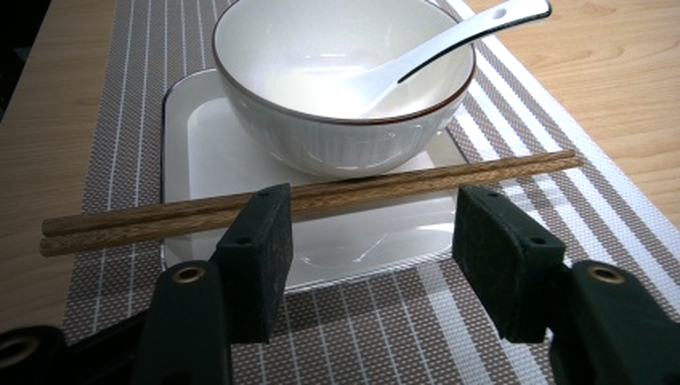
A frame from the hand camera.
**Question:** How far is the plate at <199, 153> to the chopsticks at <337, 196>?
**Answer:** about 9.0 cm

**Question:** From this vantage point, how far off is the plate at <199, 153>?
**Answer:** about 19.6 cm

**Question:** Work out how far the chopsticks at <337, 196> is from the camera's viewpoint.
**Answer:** about 15.9 cm

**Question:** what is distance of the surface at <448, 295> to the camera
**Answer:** about 16.1 cm

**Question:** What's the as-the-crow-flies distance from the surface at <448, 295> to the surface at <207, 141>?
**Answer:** about 15.4 cm

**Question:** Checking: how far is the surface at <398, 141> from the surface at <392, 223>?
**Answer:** about 5.7 cm

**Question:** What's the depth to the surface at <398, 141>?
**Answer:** about 13.4 cm

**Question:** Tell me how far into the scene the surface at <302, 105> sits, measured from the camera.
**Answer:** about 18.6 cm

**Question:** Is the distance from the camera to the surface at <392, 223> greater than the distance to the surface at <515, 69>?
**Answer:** no

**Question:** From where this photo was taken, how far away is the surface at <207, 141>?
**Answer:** about 20.1 cm

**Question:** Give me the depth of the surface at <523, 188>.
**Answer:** about 20.2 cm

